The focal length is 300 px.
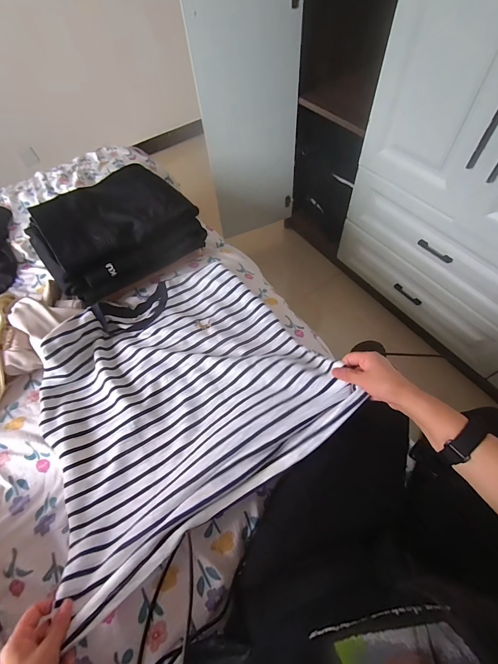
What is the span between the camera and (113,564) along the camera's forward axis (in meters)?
0.421

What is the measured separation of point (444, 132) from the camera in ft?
2.402

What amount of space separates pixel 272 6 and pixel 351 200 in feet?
1.994

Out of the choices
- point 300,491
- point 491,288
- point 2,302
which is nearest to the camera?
point 300,491

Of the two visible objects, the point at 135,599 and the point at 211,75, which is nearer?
the point at 135,599

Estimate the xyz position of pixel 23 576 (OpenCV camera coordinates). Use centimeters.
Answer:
(-33.7, 36.5, 44.8)

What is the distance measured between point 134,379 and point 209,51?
995 millimetres

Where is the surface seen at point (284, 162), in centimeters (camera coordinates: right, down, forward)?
(14.9, -72.0, 127.3)

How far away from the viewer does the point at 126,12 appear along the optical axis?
1.650 meters

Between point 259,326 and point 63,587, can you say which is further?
point 259,326

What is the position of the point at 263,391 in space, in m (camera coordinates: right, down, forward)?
(0.026, 0.108, 0.542)

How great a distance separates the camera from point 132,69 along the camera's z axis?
72.14 inches

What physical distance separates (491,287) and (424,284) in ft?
0.679

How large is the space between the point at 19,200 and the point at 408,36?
113.2cm

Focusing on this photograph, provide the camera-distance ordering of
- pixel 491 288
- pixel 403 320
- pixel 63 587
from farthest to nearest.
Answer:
pixel 403 320 > pixel 491 288 > pixel 63 587

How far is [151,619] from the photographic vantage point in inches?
16.70

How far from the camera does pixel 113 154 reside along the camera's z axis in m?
1.036

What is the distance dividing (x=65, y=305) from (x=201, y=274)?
29.4 centimetres

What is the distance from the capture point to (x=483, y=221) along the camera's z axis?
76.1cm

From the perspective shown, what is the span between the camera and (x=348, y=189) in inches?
47.39

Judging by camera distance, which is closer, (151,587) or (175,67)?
(151,587)

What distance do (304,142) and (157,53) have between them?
1281 mm

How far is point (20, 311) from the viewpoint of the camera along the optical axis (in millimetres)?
589
